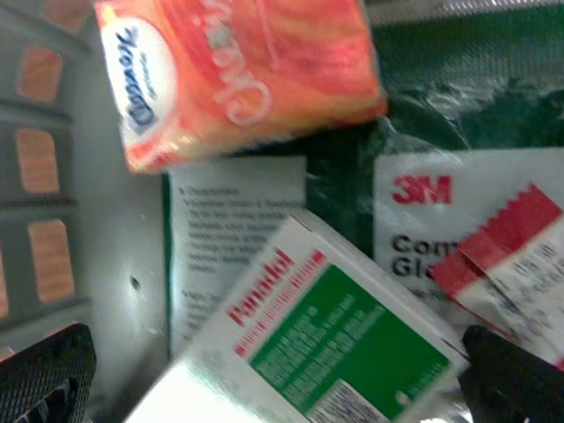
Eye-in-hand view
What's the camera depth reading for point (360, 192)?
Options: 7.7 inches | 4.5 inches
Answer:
4.5 inches
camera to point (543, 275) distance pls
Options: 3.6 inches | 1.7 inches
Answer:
3.6 inches
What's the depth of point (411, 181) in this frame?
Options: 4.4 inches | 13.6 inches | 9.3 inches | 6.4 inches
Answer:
4.4 inches
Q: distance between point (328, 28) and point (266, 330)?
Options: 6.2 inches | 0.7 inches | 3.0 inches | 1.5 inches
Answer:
3.0 inches
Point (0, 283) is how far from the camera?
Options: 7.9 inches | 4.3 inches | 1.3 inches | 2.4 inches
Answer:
4.3 inches
